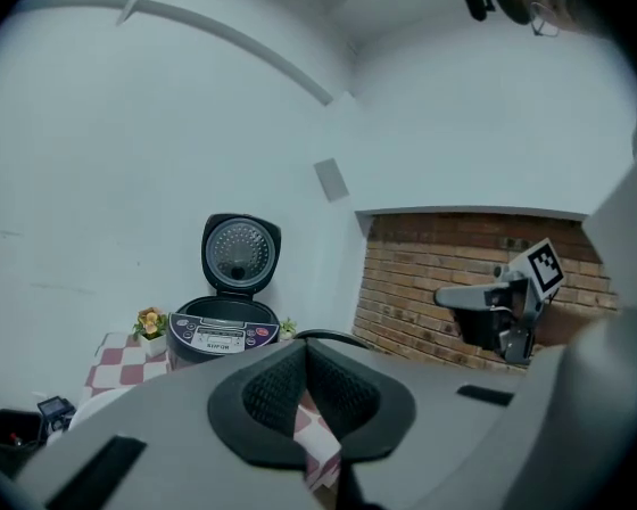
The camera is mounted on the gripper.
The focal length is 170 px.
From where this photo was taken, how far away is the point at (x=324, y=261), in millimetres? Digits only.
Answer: 950
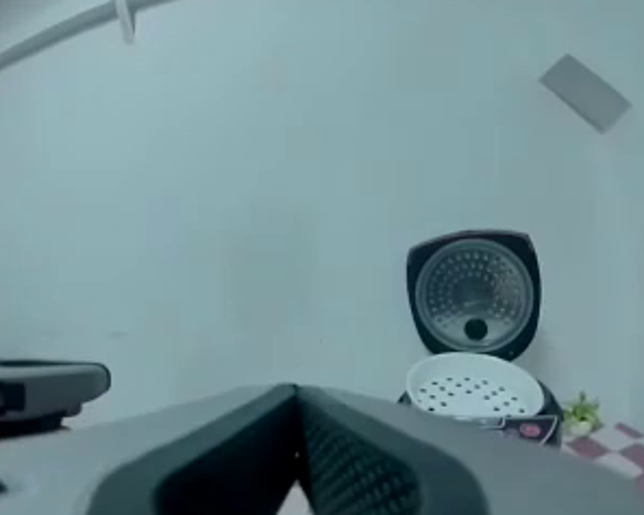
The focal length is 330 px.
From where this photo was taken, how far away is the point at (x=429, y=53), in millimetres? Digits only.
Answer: 770
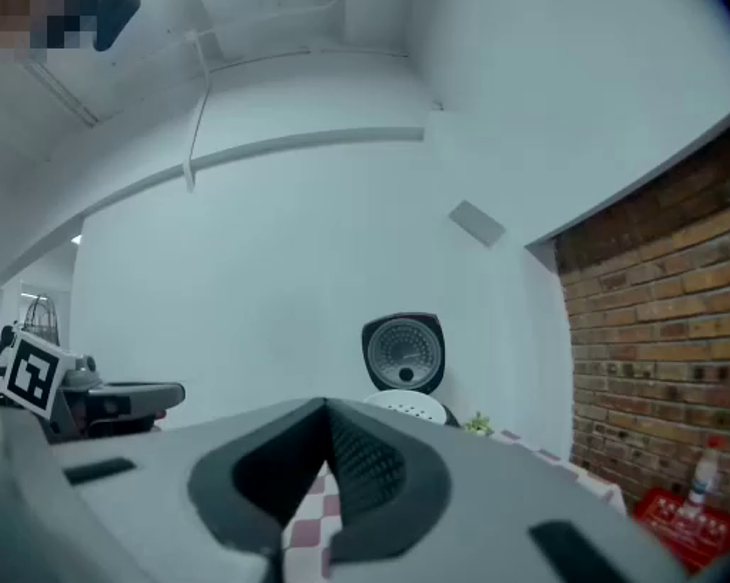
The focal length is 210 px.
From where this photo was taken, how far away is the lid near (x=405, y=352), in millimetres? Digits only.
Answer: 682
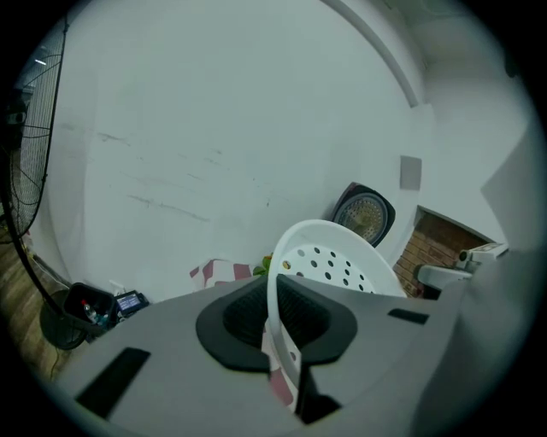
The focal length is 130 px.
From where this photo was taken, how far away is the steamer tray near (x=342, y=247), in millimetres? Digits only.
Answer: 183
